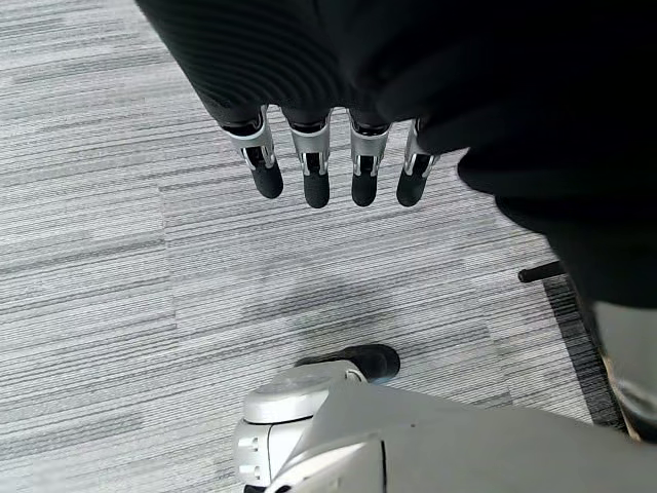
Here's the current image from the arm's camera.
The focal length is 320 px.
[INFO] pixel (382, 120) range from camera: 13.1 cm
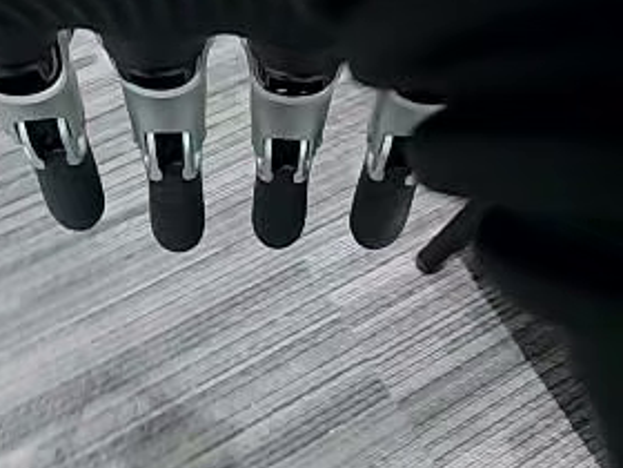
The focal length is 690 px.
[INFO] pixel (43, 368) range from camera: 52.7 cm
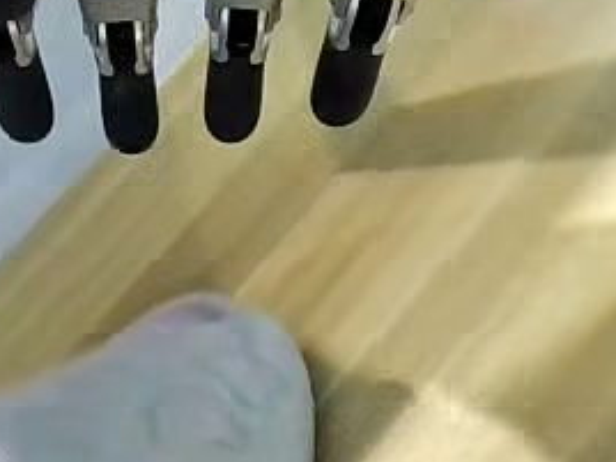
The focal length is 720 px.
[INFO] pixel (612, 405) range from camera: 15.3 cm
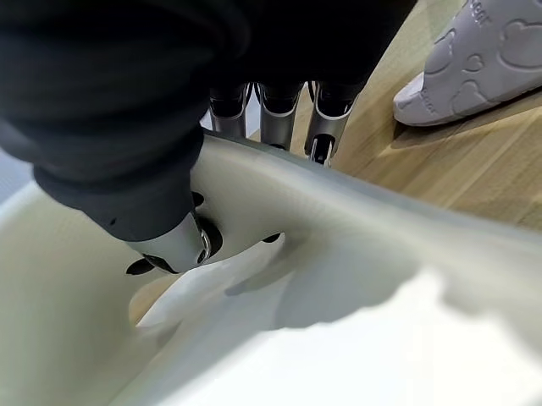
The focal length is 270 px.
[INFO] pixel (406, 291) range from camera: 8.0 cm
